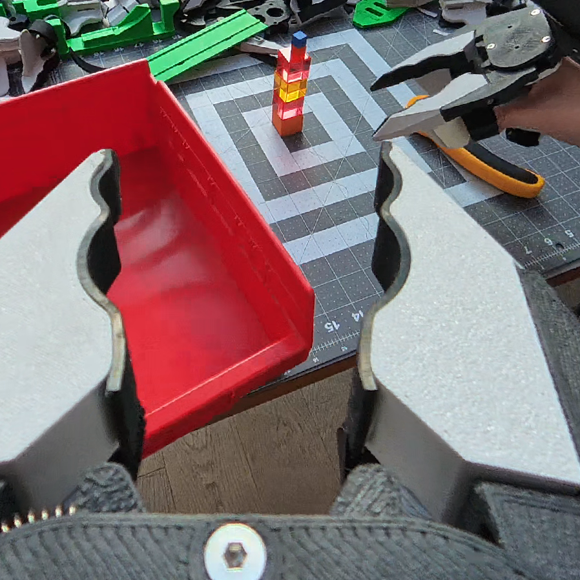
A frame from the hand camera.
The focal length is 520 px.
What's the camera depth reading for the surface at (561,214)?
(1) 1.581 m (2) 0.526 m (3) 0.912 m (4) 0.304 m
2

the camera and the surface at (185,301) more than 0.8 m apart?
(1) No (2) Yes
1

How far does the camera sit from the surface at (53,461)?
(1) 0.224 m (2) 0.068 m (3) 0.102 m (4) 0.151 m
2

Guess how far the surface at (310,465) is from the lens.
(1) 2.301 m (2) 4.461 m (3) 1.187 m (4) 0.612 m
3

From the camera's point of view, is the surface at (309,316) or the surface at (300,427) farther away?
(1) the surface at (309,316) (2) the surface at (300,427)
2

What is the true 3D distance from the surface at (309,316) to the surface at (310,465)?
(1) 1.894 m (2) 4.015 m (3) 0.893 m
3

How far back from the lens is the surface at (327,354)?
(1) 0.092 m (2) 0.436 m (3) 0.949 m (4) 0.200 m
2

